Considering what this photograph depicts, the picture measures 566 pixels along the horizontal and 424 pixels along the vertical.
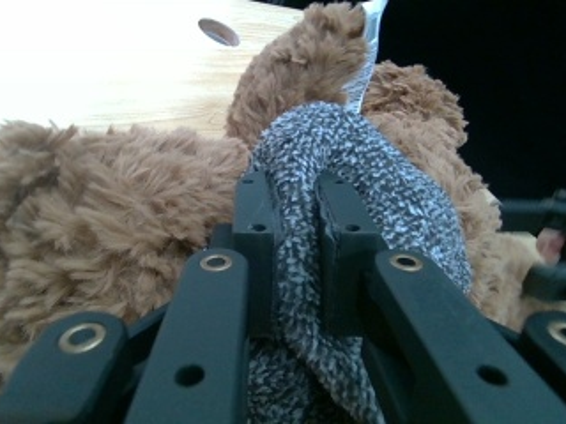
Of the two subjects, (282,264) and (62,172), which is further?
(62,172)

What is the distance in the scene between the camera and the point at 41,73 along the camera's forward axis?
250mm

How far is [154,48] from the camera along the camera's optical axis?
1.101 ft

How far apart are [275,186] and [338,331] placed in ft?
0.136

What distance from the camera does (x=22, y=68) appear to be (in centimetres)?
24.4

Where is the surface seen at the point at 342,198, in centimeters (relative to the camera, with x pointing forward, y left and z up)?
(9.7, -1.5, 0.3)

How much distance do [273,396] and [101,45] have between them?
310 mm

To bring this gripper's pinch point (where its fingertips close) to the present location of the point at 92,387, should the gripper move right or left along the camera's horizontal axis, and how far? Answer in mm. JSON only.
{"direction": "left", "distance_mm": 30}

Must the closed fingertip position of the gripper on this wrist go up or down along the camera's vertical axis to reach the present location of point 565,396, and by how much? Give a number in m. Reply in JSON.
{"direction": "down", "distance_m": 0.018}

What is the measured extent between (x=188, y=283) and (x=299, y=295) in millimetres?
32

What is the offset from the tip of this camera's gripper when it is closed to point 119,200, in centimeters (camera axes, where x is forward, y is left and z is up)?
(0.7, 5.7, 1.1)

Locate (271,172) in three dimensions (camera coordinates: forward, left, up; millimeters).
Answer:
(111, 3, 11)

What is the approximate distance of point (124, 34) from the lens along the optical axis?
326 millimetres

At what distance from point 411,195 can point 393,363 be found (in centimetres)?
5.5

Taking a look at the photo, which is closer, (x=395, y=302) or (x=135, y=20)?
(x=395, y=302)

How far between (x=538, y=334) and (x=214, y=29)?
433mm

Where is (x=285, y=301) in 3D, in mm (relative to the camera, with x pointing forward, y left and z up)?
(91, -1, -21)

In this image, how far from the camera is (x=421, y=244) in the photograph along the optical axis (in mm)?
107

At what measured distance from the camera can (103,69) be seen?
0.283 m

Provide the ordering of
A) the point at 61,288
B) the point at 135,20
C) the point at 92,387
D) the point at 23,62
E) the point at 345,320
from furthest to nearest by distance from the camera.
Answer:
the point at 135,20
the point at 23,62
the point at 61,288
the point at 345,320
the point at 92,387

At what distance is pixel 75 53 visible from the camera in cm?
27.8

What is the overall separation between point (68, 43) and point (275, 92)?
20.7 centimetres

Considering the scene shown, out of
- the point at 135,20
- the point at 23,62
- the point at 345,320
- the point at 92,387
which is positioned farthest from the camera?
the point at 135,20

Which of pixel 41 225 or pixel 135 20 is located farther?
pixel 135 20

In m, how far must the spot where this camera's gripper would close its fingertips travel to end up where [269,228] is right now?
0.030

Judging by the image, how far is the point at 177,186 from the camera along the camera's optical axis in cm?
13.0

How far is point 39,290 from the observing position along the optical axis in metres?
0.108
